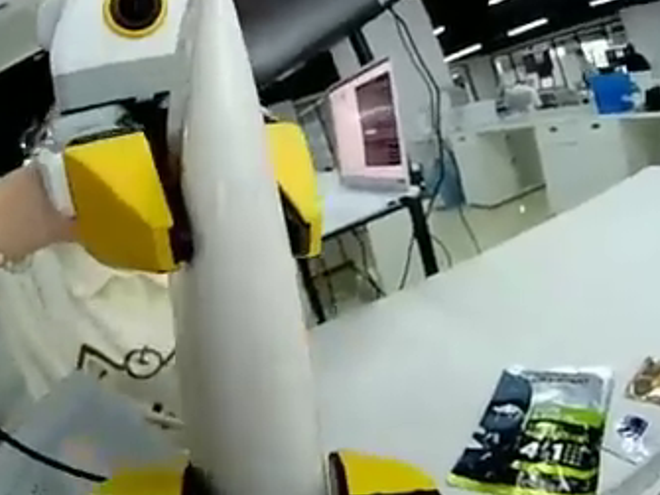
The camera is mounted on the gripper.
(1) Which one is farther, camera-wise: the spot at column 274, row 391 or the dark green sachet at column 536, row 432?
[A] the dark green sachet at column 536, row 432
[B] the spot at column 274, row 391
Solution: A
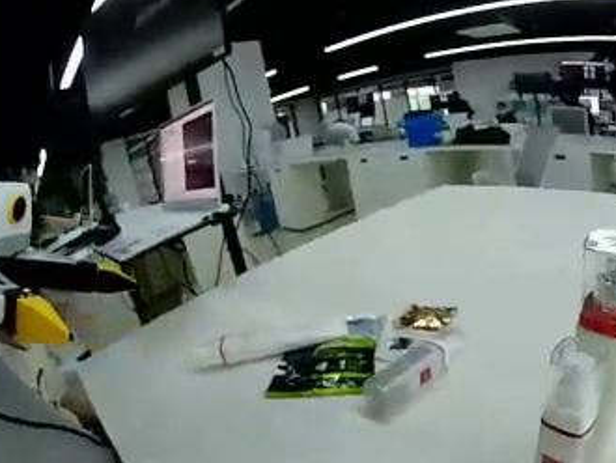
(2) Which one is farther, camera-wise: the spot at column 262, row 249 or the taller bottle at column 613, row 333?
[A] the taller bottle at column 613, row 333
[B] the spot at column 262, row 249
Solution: B
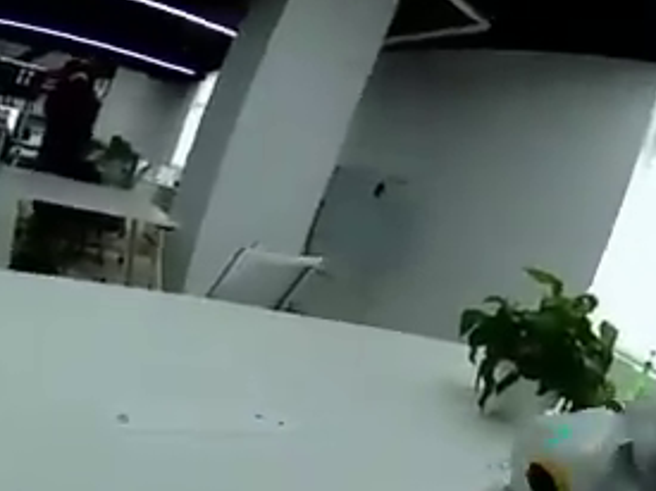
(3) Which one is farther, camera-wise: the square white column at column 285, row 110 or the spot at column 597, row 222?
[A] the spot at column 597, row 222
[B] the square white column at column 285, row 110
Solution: B
